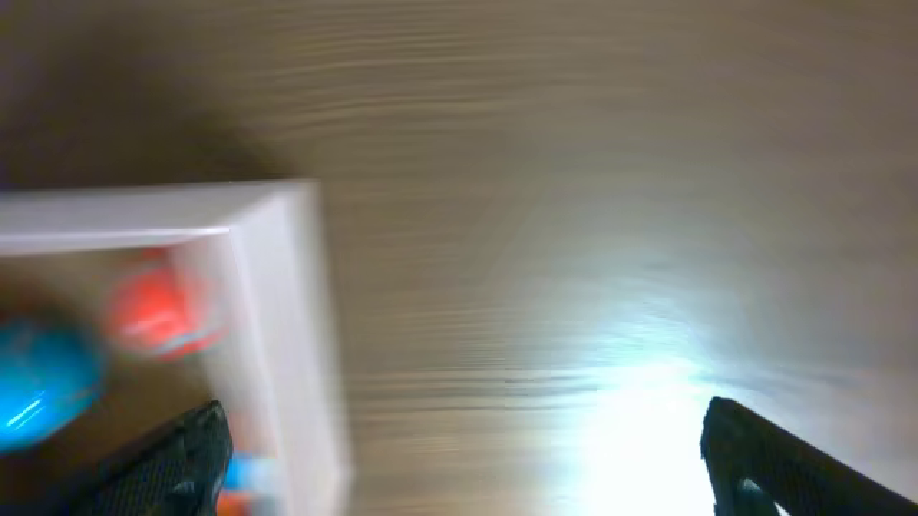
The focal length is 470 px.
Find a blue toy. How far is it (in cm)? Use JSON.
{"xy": [49, 359], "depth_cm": 24.3}
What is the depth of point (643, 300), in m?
0.268
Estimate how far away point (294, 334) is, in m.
0.240
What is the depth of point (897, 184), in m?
0.254
